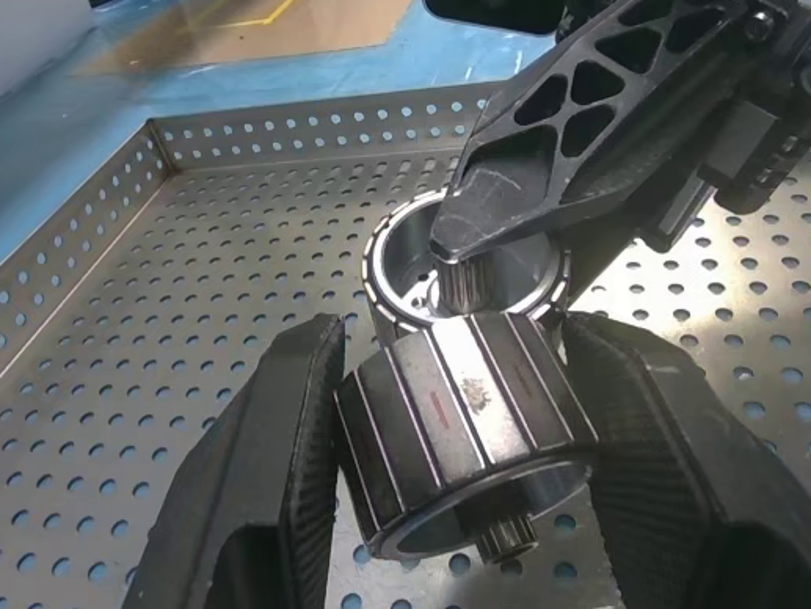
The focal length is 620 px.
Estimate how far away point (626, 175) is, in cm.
9.7
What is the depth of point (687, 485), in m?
0.064
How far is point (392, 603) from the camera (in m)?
0.172
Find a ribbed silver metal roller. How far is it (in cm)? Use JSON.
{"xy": [468, 437], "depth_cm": 7.8}
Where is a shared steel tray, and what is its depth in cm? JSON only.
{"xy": [49, 410], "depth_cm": 26.5}
